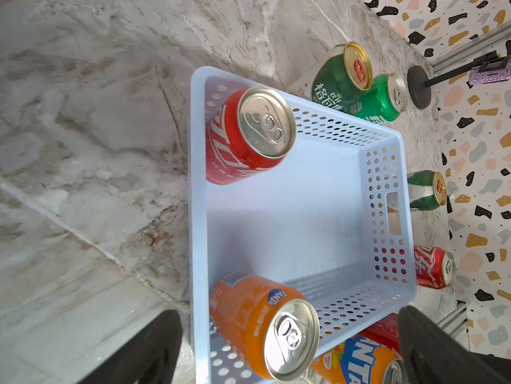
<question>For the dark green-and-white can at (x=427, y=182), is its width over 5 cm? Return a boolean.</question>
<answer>true</answer>
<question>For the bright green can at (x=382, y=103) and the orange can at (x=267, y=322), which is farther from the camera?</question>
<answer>the bright green can</answer>
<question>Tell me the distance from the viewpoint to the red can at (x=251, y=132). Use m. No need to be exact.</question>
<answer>~0.17 m</answer>
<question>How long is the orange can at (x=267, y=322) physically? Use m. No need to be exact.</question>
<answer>~0.11 m</answer>
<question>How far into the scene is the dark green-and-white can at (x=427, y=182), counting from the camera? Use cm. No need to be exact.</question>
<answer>~36 cm</answer>
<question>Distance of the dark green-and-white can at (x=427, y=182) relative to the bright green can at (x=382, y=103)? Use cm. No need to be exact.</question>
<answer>~15 cm</answer>
